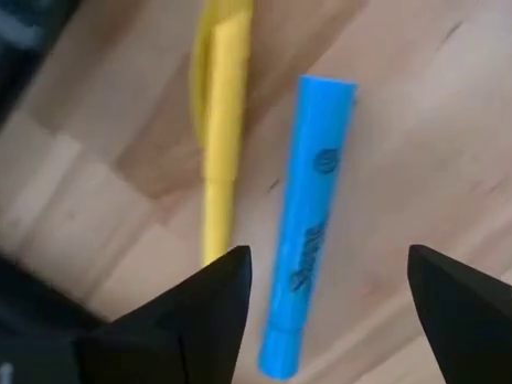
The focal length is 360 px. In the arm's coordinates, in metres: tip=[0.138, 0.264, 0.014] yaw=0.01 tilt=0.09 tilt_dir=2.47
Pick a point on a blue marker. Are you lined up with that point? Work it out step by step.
Blue marker: pixel (307, 221)
Where the gripper would land: (332, 227)
Error right in the picture: about -0.009 m
Error up in the picture: about 0.009 m
Picture right, in the arm's axes = (cos(yaw), sin(yaw)) = (cos(0.01), sin(0.01)) = (1.000, 0.010)
Picture up, in the arm's axes = (-sin(yaw), cos(yaw)) = (-0.010, 1.000)
Move = error right * picture right + error up * picture up = -0.009 * (1.000, 0.010) + 0.009 * (-0.010, 1.000) = (-0.009, 0.009) m
New position = tip + move = (0.138, 0.264) + (-0.009, 0.009) = (0.129, 0.273) m
Distance to move = sqrt((-0.009)^2 + 0.009^2) = 0.013 m
Lined up (within 0.02 m)? 0.013 < 0.02, so yes
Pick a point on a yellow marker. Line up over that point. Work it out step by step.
Yellow marker: pixel (221, 155)
Where the gripper would land: (332, 227)
Error right in the picture: about -0.039 m
Error up in the picture: about 0.030 m
Picture right, in the arm's axes = (cos(yaw), sin(yaw)) = (cos(0.01), sin(0.01)) = (1.000, 0.010)
Picture up, in the arm's axes = (-sin(yaw), cos(yaw)) = (-0.010, 1.000)
Move = error right * picture right + error up * picture up = -0.039 * (1.000, 0.010) + 0.030 * (-0.010, 1.000) = (-0.039, 0.030) m
New position = tip + move = (0.138, 0.264) + (-0.039, 0.030) = (0.099, 0.294) m
Distance to move = sqrt((-0.039)^2 + 0.030^2) = 0.049 m
Lined up already (within 0.02 m)? 0.049 >= 0.02, so no
